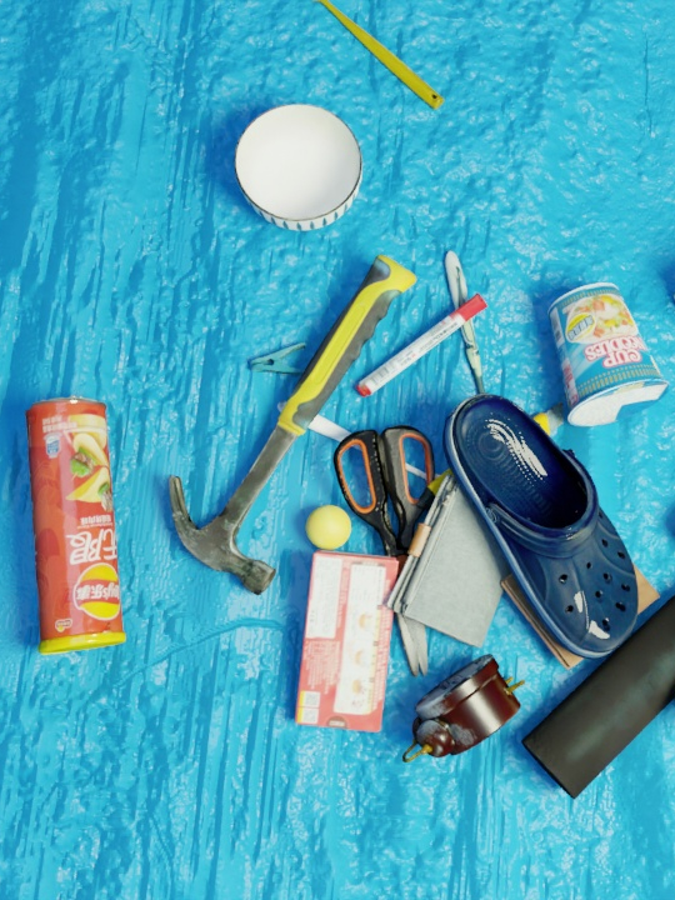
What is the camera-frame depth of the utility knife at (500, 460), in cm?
105.3
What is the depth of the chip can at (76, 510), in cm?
99.9
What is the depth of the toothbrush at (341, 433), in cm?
105.9
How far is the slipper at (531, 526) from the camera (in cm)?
98.3
